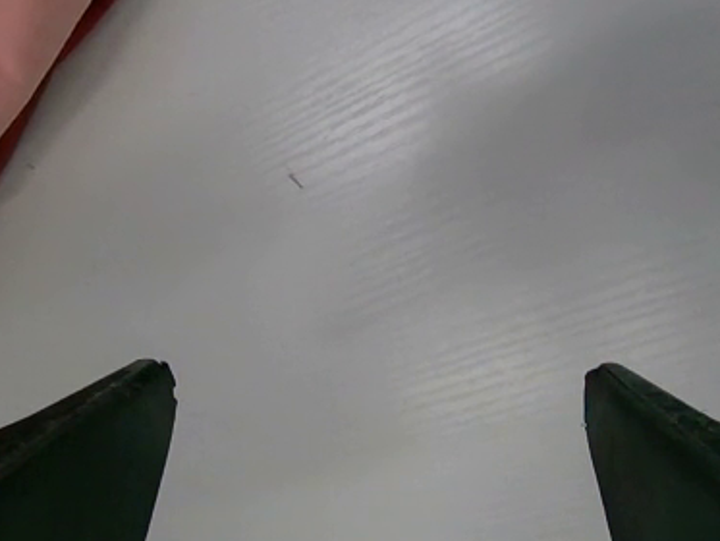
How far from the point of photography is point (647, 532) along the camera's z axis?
0.350ft

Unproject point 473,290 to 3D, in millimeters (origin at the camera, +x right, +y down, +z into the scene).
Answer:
(41, 7, 271)

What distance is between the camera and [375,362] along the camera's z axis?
0.290m

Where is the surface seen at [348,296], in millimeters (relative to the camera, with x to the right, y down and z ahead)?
(-4, 10, 284)

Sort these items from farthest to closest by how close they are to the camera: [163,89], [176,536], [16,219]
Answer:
[176,536] → [16,219] → [163,89]

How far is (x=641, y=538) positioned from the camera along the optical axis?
0.360 feet

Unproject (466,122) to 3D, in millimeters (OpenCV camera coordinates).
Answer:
(36, -50, 254)

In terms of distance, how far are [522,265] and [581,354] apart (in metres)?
0.040

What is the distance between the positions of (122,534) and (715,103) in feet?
0.687

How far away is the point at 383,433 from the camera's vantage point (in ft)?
0.978

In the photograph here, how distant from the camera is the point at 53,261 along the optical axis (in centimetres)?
31.1

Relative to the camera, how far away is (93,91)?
284 mm

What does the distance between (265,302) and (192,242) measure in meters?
0.036

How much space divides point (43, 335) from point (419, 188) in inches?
6.82

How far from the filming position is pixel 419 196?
26.6 centimetres

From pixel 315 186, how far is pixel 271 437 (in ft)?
0.352

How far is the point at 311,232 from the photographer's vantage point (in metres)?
0.280

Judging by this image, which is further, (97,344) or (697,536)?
(97,344)

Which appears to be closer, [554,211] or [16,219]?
[554,211]

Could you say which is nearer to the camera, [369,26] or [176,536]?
[369,26]

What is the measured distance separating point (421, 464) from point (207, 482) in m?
0.095

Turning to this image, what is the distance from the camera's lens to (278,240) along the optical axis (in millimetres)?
284

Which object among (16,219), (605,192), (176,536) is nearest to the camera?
(605,192)
